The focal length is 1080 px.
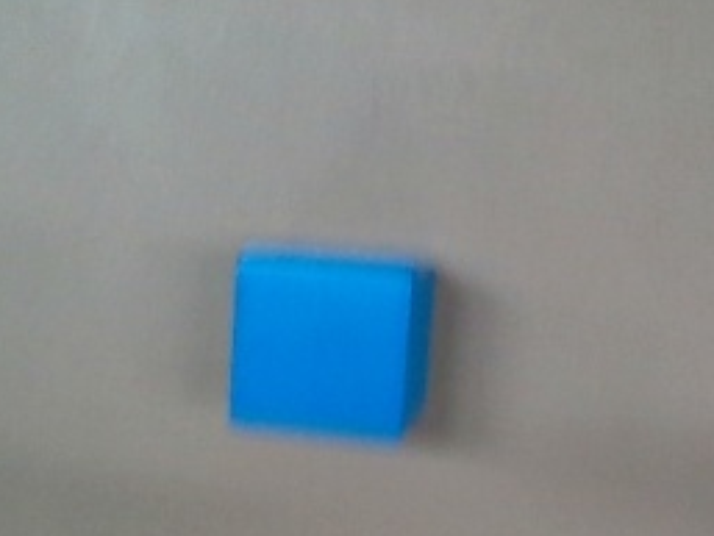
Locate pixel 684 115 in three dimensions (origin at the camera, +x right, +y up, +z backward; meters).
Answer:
(0.101, 0.047, -0.329)

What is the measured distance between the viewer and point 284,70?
0.352 metres

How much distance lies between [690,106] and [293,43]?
0.407 feet

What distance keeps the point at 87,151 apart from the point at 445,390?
13.6cm

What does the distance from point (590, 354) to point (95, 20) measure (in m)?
0.186

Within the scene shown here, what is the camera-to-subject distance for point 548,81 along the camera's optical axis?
13.25 inches

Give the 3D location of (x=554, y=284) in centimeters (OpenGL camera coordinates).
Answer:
(6.3, -0.5, -33.8)

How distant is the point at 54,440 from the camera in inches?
14.65

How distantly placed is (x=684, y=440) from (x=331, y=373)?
0.390 ft

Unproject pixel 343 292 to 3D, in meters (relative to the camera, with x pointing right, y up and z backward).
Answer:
(-0.003, -0.007, -0.297)

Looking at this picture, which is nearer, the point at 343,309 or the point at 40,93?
the point at 343,309

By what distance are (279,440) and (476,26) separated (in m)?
0.145

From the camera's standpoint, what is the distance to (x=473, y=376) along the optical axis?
344 mm

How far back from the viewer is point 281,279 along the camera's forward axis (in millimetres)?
299

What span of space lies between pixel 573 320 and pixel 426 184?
0.207 ft

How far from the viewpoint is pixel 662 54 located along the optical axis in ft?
1.081

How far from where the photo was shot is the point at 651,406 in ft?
1.094

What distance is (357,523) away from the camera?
0.354 metres

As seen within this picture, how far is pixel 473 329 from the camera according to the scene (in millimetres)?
344
